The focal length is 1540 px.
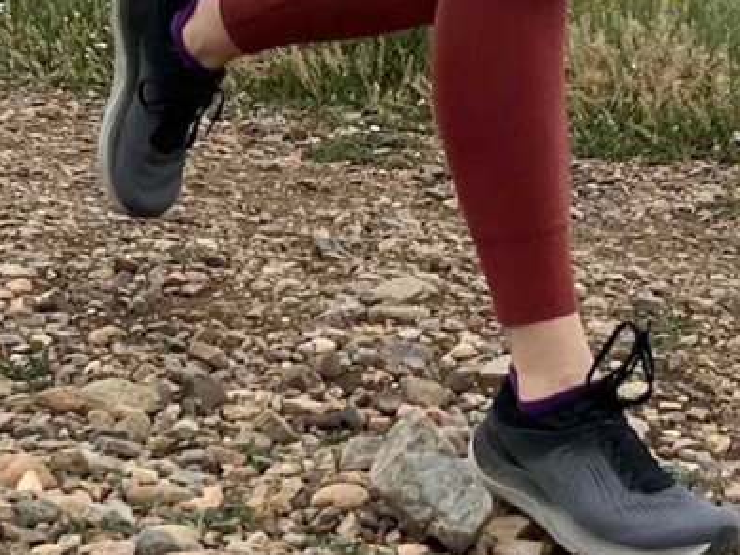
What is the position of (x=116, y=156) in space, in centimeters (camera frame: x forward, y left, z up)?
(282, 46, 22)

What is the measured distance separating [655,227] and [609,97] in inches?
36.2

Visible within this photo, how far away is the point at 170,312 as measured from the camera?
281 centimetres

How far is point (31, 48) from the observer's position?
17.3 feet

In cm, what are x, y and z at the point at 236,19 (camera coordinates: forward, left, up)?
(265, 23, 44)

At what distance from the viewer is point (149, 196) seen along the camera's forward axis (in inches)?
111

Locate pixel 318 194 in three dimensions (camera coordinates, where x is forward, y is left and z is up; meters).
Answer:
(3.84, 0.13, 0.21)

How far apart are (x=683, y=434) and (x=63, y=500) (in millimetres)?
936

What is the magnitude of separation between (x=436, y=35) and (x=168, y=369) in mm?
819

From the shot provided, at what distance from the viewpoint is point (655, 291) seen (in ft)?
9.92

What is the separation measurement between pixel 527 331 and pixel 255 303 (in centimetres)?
104

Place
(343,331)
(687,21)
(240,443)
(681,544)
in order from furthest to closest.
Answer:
(687,21)
(343,331)
(240,443)
(681,544)

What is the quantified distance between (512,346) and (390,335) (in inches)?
28.8

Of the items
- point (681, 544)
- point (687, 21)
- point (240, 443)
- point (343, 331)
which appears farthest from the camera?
point (687, 21)

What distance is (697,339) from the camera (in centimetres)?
274

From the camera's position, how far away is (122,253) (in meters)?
3.15

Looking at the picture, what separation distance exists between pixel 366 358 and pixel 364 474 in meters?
0.47

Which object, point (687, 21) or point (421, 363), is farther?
point (687, 21)

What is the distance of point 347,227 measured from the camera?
3482 millimetres

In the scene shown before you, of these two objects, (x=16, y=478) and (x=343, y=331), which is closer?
(x=16, y=478)

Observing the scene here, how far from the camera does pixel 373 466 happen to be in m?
2.03

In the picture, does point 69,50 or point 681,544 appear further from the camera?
point 69,50

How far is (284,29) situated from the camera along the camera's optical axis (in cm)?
261
